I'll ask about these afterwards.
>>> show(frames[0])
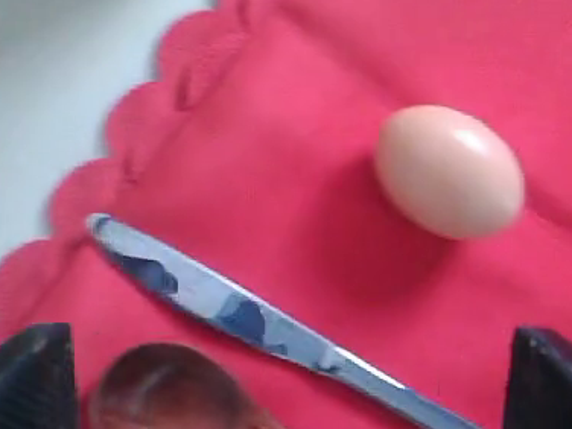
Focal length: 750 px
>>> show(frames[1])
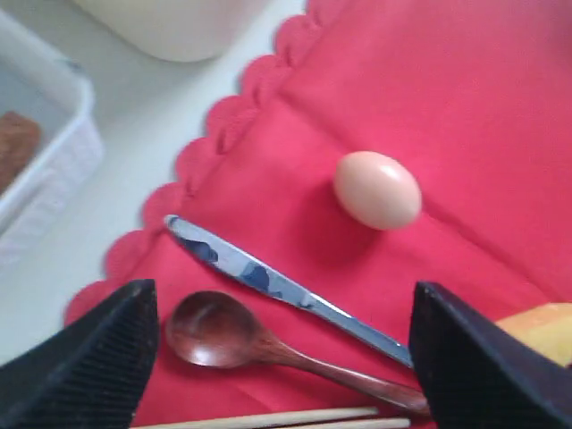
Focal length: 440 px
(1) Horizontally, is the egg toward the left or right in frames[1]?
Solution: Right
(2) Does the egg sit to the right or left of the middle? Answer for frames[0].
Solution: Right
